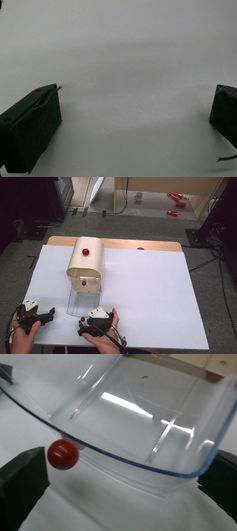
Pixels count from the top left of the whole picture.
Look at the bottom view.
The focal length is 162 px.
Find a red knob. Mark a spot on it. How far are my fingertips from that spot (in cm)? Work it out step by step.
Where the fingertips would meet: at (121, 451), depth ≈ 11.2 cm
Red knob: at (63, 454), depth ≈ 9.0 cm
Forward = object depth - fingertip depth = 9.0 - 11.2 = -2.2 cm
Right of the fingertips ≈ -3.5 cm
Down from the fingertips ≈ 0.0 cm
Distance = sqrt(forward^2 + right^2 + down^2) = sqrt((-2.2)^2 + (-3.5)^2 + 0.0^2) = 4.1 cm
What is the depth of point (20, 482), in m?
0.063
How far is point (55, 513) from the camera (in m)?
0.108
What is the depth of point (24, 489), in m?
0.066
